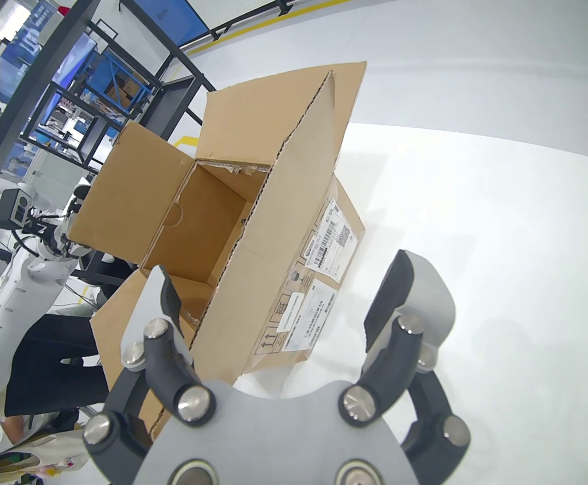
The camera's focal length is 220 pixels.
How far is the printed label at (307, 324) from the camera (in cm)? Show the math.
Real size ≈ 10.1 cm
Edge pixels: (296, 351), (326, 284)
Size in pixels = √((326 - 296)² + (351 - 284)²) = 73 px
Distance = focal length · real size / size in pixels = 220 · 10.1 / 73 = 30.4 cm
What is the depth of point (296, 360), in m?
0.32
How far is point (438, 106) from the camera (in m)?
1.07
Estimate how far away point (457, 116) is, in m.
1.00
